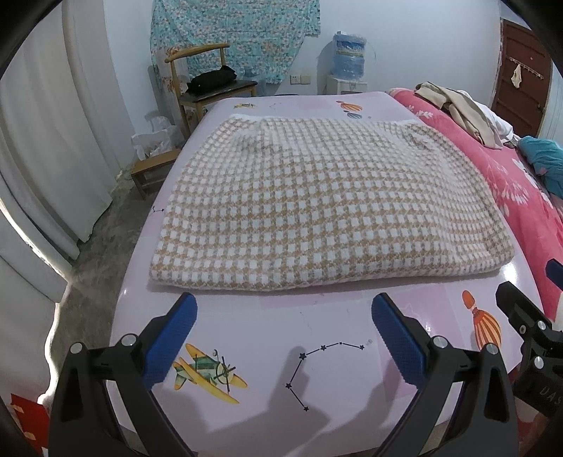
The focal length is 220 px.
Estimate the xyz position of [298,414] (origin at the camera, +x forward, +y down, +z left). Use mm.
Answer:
(123, 135, -13)

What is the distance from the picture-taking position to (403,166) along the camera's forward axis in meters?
0.210

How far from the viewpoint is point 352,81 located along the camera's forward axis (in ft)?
4.155

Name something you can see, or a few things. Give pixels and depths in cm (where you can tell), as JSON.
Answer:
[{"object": "brown door", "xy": [521, 81]}, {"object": "wooden chair", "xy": [231, 87], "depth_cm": 96.6}, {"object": "sweater", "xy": [317, 207], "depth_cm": 19.7}, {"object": "patterned cloth", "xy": [243, 39]}, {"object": "yellow plane", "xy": [208, 374], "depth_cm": 14.6}, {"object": "water bottle", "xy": [348, 55]}]

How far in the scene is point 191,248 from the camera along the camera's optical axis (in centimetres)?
19.7

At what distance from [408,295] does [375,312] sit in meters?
0.101

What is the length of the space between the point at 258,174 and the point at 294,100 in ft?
1.499

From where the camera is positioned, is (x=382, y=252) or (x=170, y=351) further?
(x=382, y=252)

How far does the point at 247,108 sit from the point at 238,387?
1.916ft

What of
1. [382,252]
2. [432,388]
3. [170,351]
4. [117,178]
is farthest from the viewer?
[117,178]

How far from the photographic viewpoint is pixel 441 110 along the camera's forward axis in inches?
17.65

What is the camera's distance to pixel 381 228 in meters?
0.175

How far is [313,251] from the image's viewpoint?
18.3cm

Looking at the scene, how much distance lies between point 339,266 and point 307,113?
0.437 meters

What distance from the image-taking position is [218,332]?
169mm

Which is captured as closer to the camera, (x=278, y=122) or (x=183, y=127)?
(x=278, y=122)

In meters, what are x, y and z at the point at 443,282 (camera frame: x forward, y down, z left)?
(0.181, 0.048, -0.172)

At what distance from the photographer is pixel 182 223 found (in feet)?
0.665
